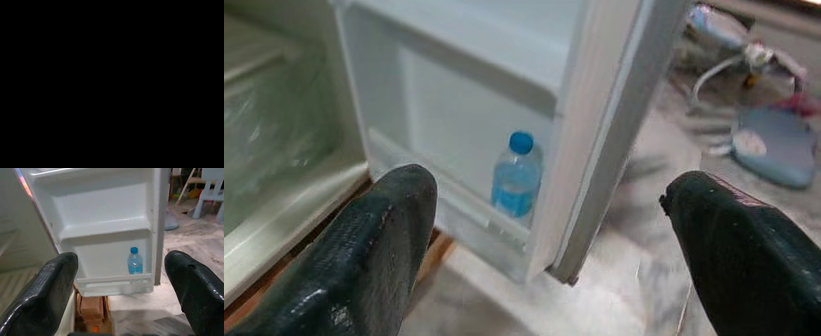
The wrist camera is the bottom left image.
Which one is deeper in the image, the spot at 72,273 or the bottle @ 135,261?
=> the bottle @ 135,261
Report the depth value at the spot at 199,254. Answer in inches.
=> 49.1 inches
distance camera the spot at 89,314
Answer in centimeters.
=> 82.5 centimeters
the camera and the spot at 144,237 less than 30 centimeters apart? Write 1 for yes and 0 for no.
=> 0
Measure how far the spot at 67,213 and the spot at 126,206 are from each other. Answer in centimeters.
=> 19.9 centimeters
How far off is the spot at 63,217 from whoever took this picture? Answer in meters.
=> 0.497 meters
